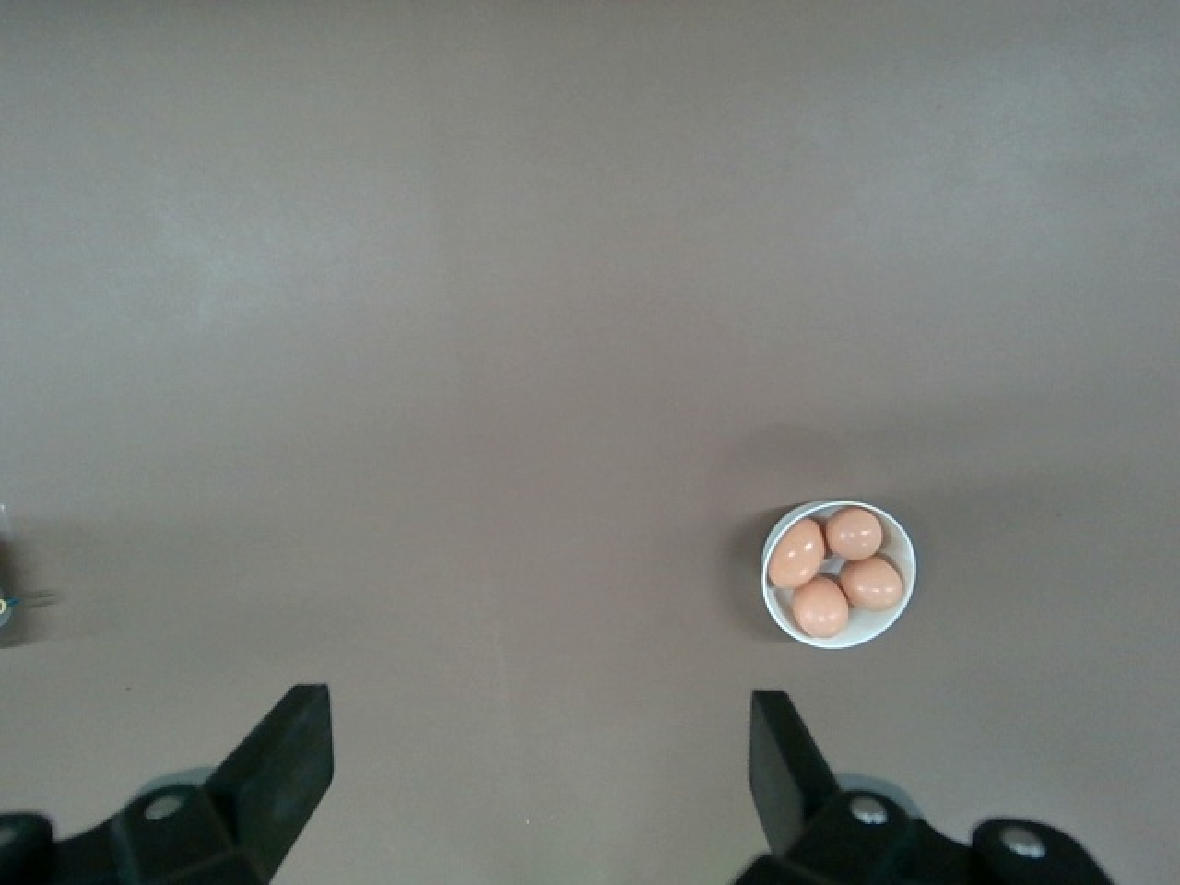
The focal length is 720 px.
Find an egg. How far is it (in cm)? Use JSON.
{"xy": [797, 557], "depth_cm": 53.9}
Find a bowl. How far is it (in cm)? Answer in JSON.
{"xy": [867, 625], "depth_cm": 55.6}
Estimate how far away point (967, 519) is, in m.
0.583
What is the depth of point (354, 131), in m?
0.515
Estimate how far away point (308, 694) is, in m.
0.141
